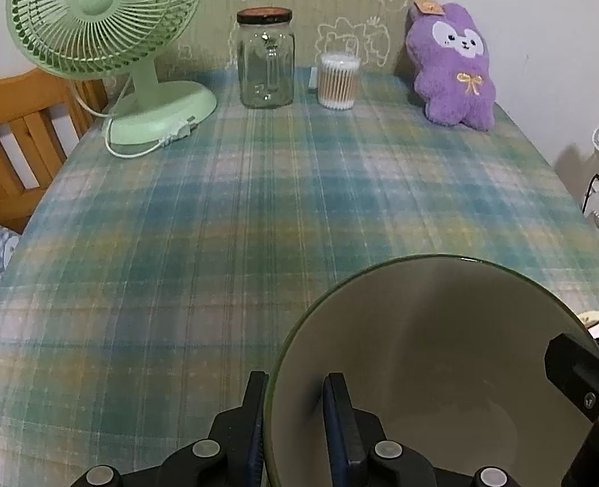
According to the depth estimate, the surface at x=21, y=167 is 600 mm from the camera.
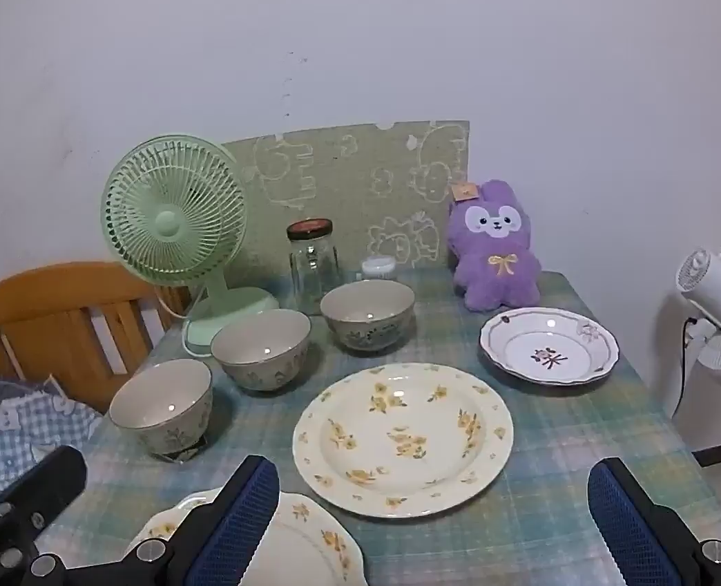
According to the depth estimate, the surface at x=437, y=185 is 711 mm from the camera.
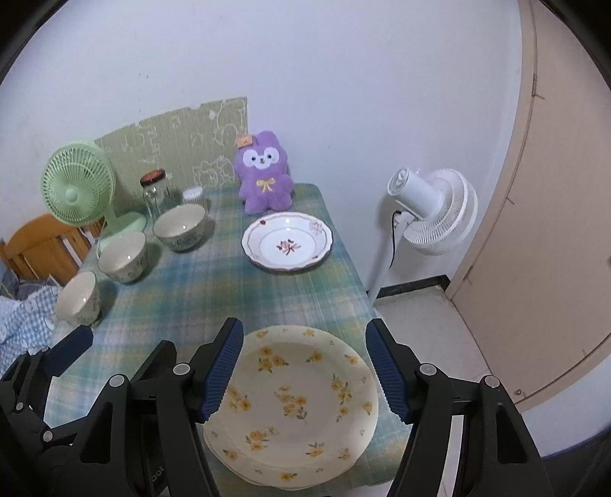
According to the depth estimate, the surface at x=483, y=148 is 684 mm from the camera.
